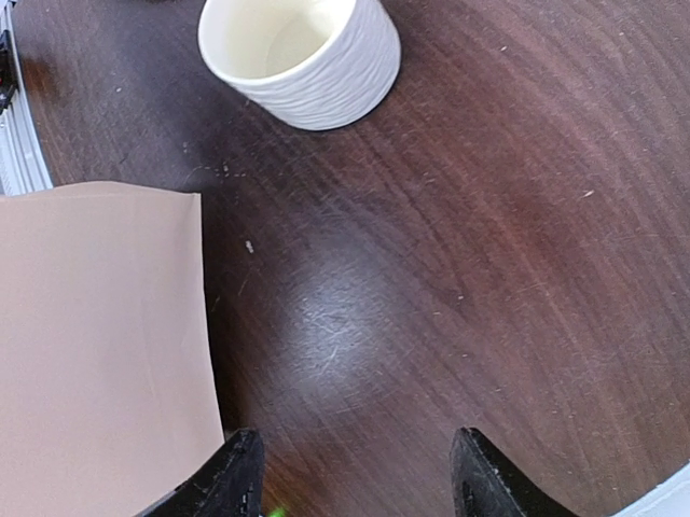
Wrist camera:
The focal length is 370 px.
- how far ahead of the gripper tips is the cup at (317, 61) along its axis
Use m. Leave out the unit.
= 0.107
- What lateral offset separates the cup at (317, 61) from the gripper's fingertips in m? Leave out the unit. Count right as positive.
= -0.017
- wrist view, how much up or down to line the jaws with the cup at (317, 61) in m? Leave out the unit. Count up as positive.
= 0.107
